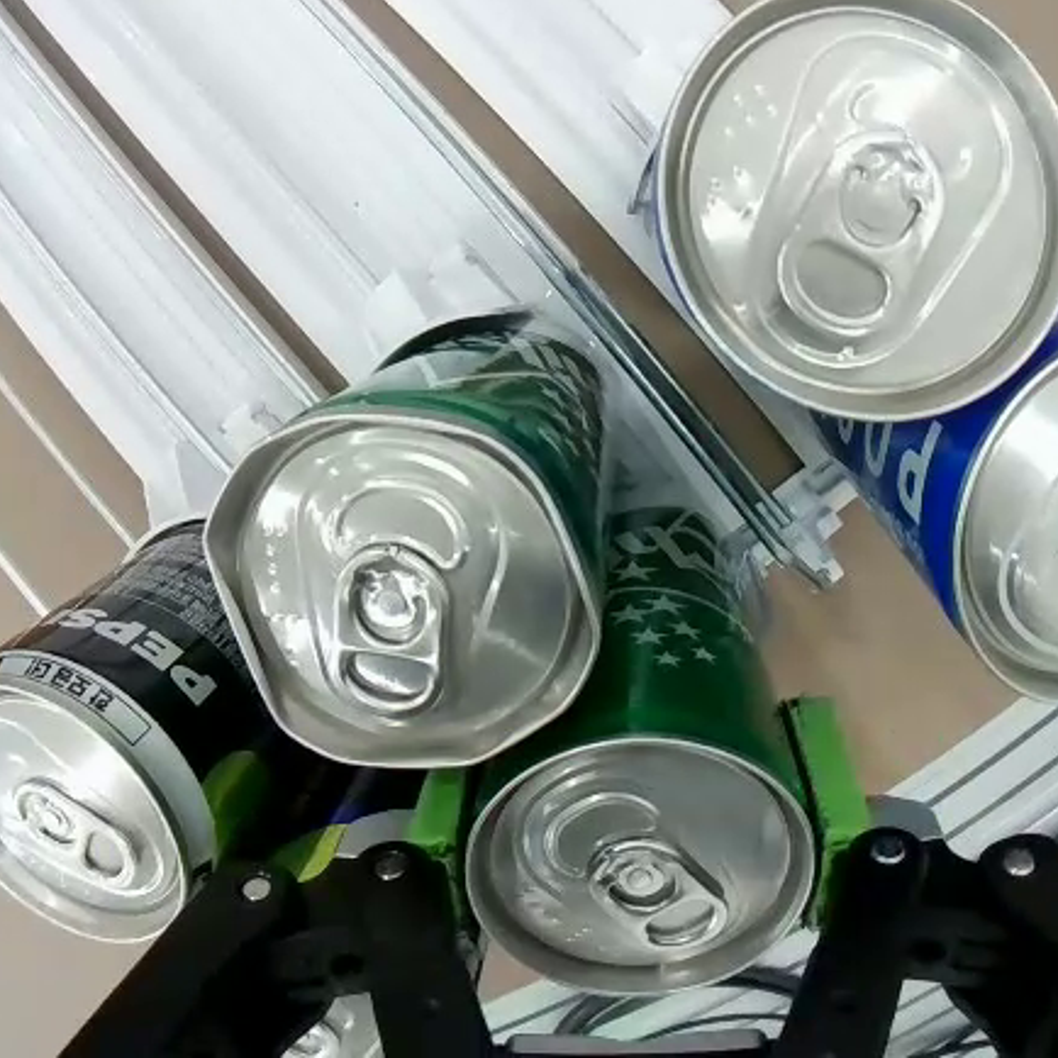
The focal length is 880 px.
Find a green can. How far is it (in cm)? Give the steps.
Position in the image: (410, 544)
Edges: (338, 396), (552, 716)
Size in pixels = √((552 − 338)² + (716 − 396)²) = 385 px
True size ≈ 4.9 cm
Distance from the camera = focal length × true size ÷ size in pixels = 880 × 4.9 ÷ 385 = 11.2 cm
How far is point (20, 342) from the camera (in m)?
0.264
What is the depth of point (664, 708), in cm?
11.5
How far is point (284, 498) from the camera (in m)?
0.110
